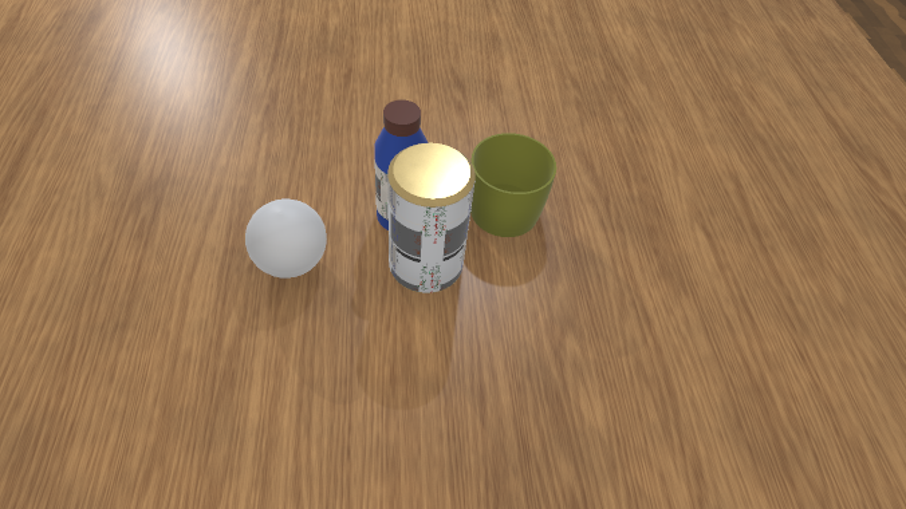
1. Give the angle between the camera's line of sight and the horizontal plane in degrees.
~53 deg
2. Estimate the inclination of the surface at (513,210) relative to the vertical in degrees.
~3 deg
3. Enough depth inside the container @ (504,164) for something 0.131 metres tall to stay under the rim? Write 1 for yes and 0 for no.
0
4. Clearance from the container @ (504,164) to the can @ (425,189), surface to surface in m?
~0.030 metres
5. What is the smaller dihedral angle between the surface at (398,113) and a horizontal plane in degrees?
~0 deg
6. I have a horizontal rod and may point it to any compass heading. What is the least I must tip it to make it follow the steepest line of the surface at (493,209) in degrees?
~87 deg
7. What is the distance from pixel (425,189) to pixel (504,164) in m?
~0.173 metres
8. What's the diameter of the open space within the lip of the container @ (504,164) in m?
~0.072 metres
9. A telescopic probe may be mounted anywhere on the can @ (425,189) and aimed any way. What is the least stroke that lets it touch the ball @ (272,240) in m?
~0.053 metres
